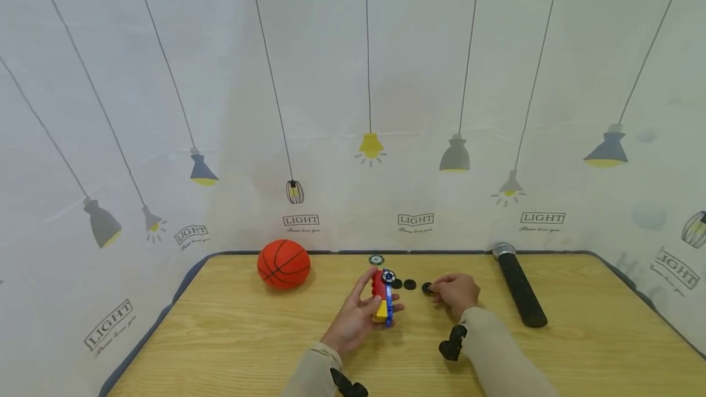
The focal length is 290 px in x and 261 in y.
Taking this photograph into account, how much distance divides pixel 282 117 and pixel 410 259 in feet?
1.608

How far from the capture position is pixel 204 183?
26.77 inches

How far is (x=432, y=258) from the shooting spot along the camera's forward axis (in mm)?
759

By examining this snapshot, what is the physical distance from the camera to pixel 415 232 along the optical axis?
29.29 inches

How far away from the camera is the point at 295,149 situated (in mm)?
651

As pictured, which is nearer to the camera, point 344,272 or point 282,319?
point 282,319

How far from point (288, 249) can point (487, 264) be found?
0.482 m

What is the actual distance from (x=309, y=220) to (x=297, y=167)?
16.3 centimetres

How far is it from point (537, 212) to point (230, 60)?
0.751 meters

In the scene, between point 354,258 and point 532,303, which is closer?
point 532,303

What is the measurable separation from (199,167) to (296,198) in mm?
233

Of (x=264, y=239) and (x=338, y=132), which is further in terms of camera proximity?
(x=264, y=239)

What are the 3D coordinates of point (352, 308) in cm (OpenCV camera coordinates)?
(-0.1, 21.0, 50.6)

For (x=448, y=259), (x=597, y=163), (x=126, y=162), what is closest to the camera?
(x=126, y=162)

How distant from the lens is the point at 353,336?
0.479m

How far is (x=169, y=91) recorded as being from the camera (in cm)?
57.2

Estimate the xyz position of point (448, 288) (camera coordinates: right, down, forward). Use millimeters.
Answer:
(182, 191, 569)

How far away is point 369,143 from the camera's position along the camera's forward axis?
63.2 centimetres

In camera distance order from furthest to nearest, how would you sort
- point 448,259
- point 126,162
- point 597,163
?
point 448,259 → point 597,163 → point 126,162

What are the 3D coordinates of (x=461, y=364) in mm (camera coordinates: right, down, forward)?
(183, 312, 506)

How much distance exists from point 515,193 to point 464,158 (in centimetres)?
15.5

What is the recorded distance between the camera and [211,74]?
21.78 inches

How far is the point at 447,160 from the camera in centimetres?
64.8
